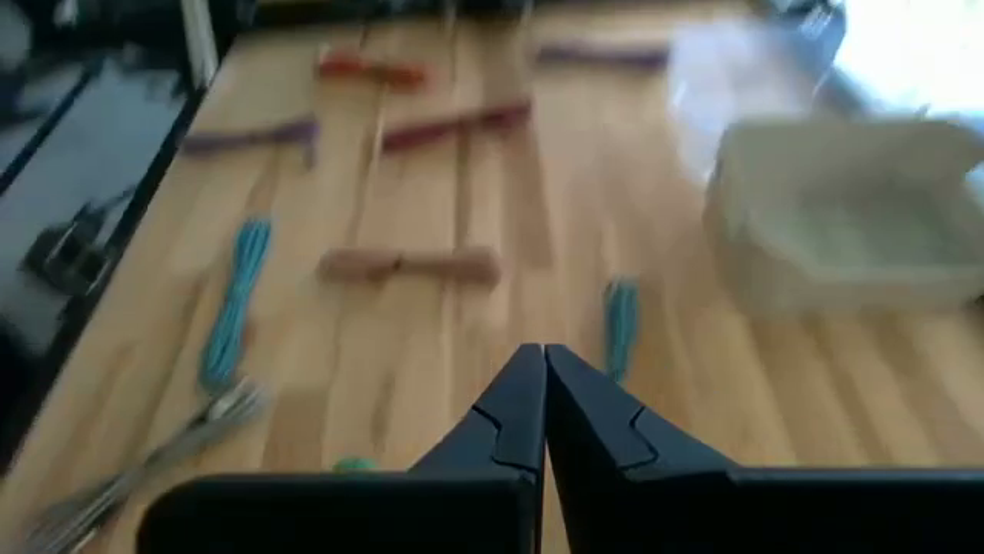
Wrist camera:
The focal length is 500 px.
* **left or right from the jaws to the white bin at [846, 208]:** Right.
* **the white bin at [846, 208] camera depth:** 427 mm.
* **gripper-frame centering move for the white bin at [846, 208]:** Right 288 mm; down 38 mm.
